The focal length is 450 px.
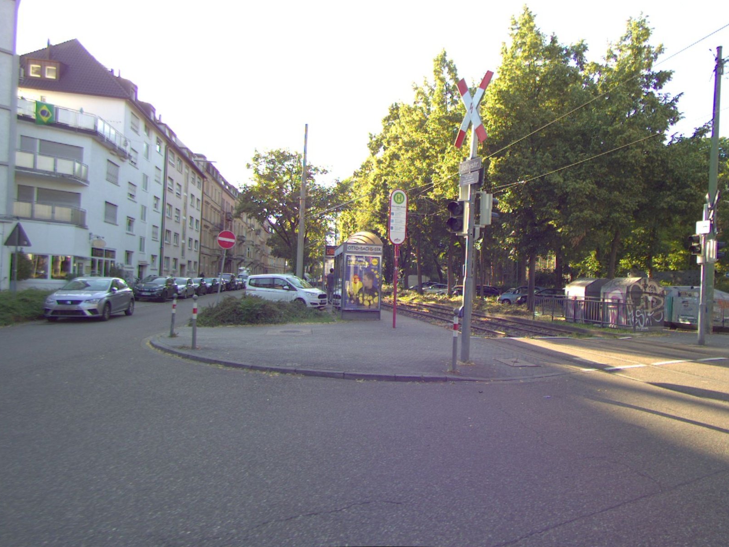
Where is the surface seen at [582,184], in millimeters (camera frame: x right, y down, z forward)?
(9213, -3593, 18574)

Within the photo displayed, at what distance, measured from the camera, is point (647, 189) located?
70.5 feet

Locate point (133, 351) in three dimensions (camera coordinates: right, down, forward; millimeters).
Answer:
(-4102, 1335, 8165)

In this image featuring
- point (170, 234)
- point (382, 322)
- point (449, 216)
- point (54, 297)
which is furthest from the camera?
point (170, 234)

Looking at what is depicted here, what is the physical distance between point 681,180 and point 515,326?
11770mm

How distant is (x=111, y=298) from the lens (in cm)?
1613

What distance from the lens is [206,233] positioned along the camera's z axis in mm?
68082

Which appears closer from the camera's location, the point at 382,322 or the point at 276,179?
the point at 382,322

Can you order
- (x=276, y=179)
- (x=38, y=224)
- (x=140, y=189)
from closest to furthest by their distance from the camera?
(x=38, y=224)
(x=276, y=179)
(x=140, y=189)

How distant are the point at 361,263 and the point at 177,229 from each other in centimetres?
4438

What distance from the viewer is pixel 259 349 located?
336 inches

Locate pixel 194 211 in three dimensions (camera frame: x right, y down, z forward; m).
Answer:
(-22.81, -7.97, 61.62)

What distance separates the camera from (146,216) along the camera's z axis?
43120 mm

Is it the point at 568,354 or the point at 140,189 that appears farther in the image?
the point at 140,189

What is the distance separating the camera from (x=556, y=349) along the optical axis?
9.60 metres

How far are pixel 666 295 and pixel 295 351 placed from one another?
53.1 ft

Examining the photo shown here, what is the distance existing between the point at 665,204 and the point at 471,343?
15.9 meters

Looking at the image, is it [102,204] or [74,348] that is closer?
[74,348]

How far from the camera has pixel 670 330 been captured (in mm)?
15198

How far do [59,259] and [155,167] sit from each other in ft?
44.0

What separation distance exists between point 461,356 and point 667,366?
13.1 ft

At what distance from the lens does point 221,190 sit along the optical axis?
78.1 m

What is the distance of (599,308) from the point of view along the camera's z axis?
52.0 ft
